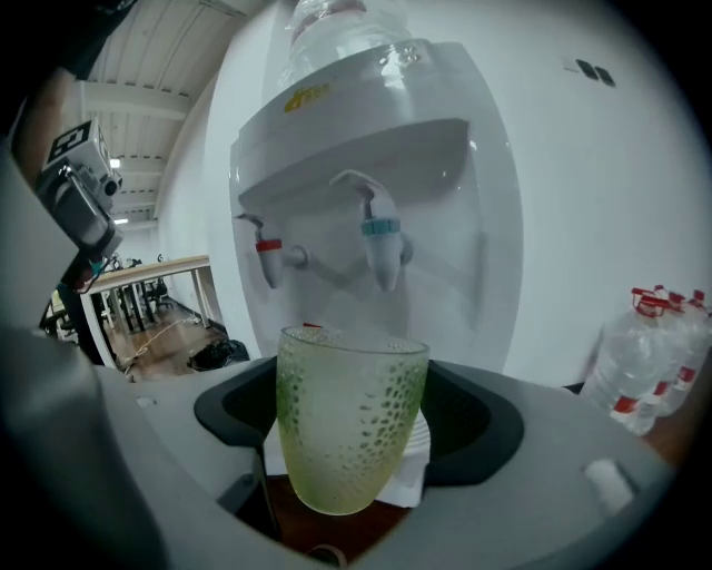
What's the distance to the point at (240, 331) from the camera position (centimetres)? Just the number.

67.3

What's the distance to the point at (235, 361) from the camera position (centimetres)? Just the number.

59.9

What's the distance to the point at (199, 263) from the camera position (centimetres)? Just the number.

86.5

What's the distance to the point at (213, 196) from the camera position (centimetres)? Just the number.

55.7

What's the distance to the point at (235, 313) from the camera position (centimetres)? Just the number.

65.1

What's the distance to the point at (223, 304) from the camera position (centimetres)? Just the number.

70.3

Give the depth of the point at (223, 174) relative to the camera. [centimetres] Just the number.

49.3

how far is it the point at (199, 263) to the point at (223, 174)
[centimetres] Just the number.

69.1

